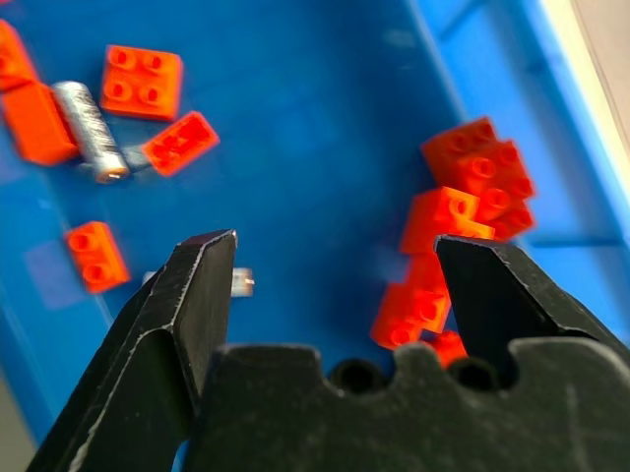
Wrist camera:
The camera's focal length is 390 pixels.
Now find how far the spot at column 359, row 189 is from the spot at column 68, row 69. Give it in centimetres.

14.7

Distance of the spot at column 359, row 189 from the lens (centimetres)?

19.4

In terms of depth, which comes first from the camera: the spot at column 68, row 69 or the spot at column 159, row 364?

spot at column 159, row 364

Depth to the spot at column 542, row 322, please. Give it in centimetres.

6.4

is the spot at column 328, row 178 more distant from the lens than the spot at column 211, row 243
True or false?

True

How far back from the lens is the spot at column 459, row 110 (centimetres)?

20.1

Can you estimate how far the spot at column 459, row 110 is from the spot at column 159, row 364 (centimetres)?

19.2

